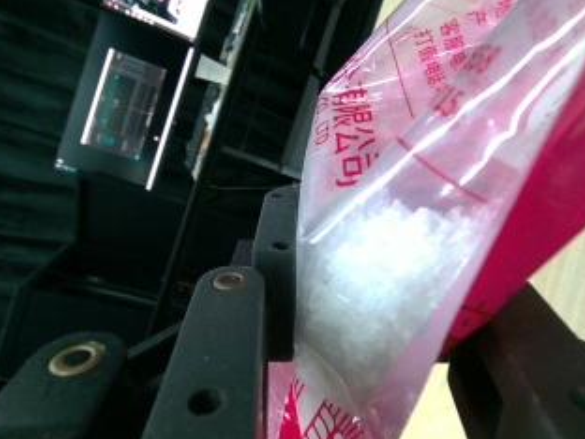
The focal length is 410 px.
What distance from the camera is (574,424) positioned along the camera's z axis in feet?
0.15

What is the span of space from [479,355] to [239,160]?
1.71 metres

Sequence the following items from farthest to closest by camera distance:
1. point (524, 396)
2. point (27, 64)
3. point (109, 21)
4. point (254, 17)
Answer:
1. point (27, 64)
2. point (109, 21)
3. point (254, 17)
4. point (524, 396)

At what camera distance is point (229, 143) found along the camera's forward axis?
1.81 m

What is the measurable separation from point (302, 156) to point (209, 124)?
555 mm

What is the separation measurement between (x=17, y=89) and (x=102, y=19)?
24.69 inches

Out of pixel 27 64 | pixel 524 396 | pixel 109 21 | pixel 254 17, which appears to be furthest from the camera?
pixel 27 64

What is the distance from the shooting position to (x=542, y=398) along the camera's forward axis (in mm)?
50

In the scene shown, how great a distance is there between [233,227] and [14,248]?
1.10m

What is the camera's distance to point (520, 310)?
0.07m

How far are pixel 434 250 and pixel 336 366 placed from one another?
0.03 m

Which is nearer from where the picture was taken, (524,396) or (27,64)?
(524,396)

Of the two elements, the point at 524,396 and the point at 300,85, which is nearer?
the point at 524,396

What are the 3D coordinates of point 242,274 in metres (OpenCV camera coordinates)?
(-0.009, 0.011, 0.078)

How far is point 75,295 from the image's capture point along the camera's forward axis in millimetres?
1557

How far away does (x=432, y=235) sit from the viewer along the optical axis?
6.3 centimetres

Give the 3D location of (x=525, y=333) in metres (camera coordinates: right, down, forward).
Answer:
(0.037, 0.018, 0.062)

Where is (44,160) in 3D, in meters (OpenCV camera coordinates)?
(-1.130, -0.270, 1.912)

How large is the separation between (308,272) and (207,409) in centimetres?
3.4

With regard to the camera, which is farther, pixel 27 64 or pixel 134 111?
pixel 27 64

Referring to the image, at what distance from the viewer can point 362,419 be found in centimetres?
7.4

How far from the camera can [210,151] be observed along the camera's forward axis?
4.053 feet

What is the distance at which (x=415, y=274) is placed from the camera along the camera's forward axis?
65 millimetres
